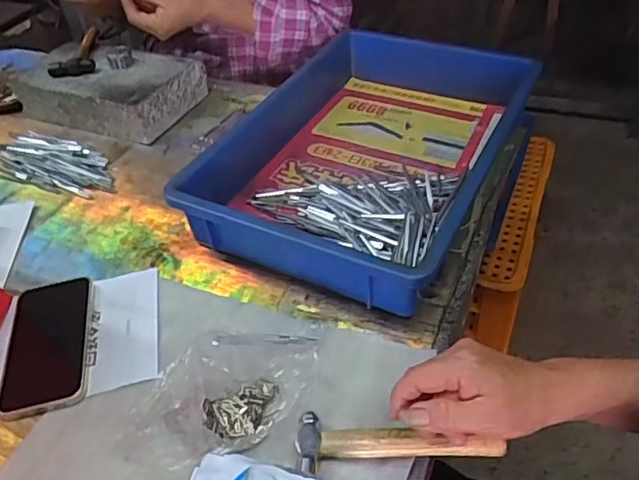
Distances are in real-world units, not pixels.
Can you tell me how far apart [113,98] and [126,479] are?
0.497 meters

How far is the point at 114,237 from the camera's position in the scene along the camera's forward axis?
635 millimetres

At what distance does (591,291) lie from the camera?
1132mm

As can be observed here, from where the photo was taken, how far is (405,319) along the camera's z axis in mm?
526

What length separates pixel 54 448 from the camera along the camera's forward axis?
1.493ft

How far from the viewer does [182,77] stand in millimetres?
791

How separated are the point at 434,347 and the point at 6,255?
18.43 inches

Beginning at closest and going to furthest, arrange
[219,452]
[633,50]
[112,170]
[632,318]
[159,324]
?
[219,452]
[159,324]
[112,170]
[632,318]
[633,50]

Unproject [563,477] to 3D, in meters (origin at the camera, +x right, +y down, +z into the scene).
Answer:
(0.290, 0.282, 0.674)

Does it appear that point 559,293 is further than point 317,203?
Yes

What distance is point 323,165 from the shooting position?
0.694m

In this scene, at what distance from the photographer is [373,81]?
79.0 centimetres

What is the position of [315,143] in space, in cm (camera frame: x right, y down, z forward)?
(-0.6, -12.2, 72.1)

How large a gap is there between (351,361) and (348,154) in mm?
295

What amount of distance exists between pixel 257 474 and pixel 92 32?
709mm

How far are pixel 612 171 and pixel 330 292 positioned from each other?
1.022m

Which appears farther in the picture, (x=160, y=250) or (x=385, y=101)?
(x=385, y=101)

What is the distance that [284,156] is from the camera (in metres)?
0.704

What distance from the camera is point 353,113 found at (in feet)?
2.486

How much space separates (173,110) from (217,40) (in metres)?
0.211

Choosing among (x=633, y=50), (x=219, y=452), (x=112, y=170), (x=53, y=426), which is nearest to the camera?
(x=219, y=452)

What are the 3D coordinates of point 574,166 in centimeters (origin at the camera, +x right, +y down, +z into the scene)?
(59.2, -17.0, 132.2)

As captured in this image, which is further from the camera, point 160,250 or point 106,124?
point 106,124
